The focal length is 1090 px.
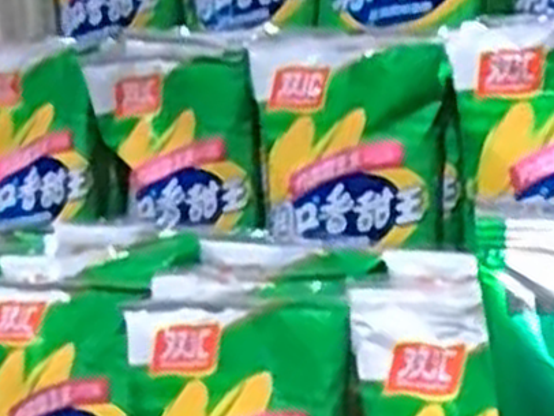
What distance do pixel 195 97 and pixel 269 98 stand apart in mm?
50

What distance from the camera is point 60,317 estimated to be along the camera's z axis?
55.0 cm

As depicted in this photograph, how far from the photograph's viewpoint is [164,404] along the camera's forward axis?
0.504 meters

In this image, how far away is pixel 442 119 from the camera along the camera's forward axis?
0.532 metres

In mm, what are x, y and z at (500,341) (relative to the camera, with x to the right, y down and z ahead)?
(42, 25, 206)

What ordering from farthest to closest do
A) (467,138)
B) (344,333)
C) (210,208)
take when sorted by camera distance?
(210,208), (467,138), (344,333)

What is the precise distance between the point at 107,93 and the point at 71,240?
0.086 m

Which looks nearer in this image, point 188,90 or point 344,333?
point 344,333

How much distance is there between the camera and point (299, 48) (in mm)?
565

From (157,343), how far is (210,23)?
0.823ft

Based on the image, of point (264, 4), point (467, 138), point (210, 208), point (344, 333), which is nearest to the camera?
point (344, 333)

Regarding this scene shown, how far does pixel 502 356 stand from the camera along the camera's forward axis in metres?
0.206

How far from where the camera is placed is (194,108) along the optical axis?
0.593 m

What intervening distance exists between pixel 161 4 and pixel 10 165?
0.148 meters

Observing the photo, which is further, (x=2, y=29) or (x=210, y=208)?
(x=2, y=29)

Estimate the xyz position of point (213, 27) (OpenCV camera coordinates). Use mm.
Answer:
(-40, -112, 681)

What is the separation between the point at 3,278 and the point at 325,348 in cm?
19.4

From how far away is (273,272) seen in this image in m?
0.535

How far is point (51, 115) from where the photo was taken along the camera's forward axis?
649mm

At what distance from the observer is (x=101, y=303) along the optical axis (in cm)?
54.0

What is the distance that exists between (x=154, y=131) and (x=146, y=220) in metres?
0.051

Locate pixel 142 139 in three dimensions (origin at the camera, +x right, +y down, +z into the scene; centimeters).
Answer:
(-7.5, -3.8, 60.5)

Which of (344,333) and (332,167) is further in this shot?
(332,167)
